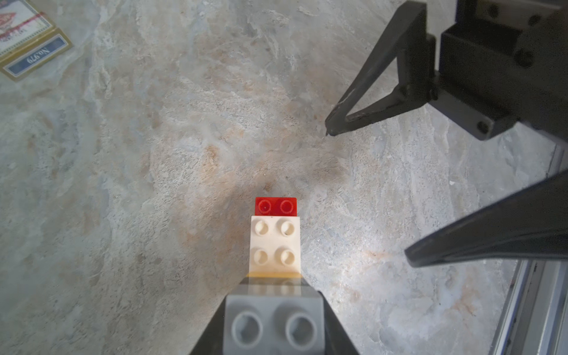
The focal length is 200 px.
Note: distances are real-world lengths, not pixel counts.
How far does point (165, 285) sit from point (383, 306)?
0.612 ft

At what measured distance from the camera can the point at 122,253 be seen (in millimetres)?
155

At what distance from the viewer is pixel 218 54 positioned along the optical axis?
0.691 ft

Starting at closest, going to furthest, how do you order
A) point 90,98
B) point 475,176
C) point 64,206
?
point 64,206, point 90,98, point 475,176

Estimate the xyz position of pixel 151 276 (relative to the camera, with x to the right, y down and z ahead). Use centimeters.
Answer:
(-9.7, 6.6, 15.4)

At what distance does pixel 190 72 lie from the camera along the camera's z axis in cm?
20.0

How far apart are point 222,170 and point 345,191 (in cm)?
12.1

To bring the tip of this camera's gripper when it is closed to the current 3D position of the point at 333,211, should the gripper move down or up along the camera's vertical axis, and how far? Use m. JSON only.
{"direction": "up", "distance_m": 0.028}

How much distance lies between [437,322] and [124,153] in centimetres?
31.7

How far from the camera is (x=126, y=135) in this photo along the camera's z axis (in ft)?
0.576

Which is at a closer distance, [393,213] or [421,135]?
[393,213]

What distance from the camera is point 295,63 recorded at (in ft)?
0.738

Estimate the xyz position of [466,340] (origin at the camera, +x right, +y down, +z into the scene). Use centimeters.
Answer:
(17.9, 13.4, 18.4)

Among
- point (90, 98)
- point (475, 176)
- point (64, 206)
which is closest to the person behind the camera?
point (64, 206)

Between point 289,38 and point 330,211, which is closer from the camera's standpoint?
point 330,211

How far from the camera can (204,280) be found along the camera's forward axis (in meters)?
0.159

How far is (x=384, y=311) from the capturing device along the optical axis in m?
0.177

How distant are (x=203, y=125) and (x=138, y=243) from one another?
0.358 feet

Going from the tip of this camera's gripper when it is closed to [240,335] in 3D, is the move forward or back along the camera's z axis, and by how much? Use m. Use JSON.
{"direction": "back", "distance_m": 0.035}

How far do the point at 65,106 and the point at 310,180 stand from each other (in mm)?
227

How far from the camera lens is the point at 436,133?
236 mm

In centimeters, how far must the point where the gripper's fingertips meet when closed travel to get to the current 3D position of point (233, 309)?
3.9

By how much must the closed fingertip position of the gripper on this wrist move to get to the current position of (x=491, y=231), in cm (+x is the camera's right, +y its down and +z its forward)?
(8.1, -3.5, -2.2)

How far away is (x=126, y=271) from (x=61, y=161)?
101 millimetres

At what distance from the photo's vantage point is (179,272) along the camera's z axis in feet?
0.518

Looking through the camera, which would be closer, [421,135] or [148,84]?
[148,84]

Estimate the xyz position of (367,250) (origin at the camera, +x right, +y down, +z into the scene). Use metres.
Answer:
(0.088, 0.057, 0.188)
